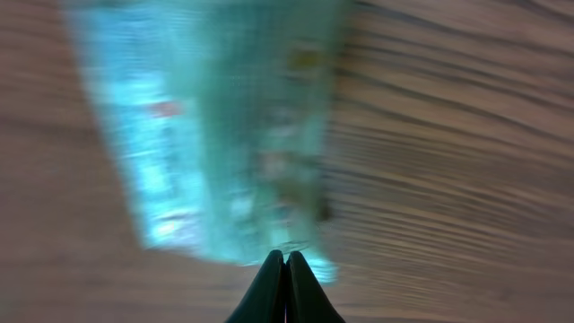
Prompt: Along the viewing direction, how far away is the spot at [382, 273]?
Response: About 16.0 centimetres.

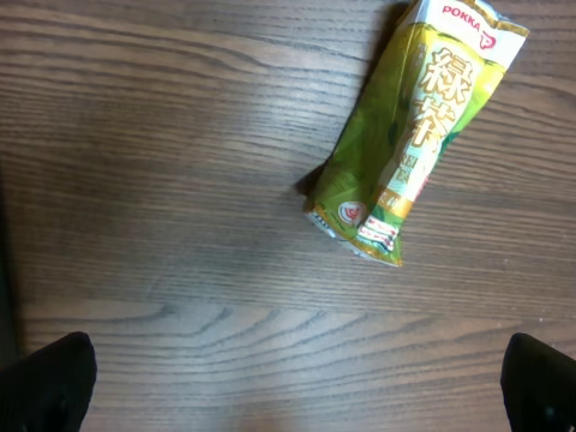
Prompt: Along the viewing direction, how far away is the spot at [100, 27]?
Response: About 20.2 centimetres.

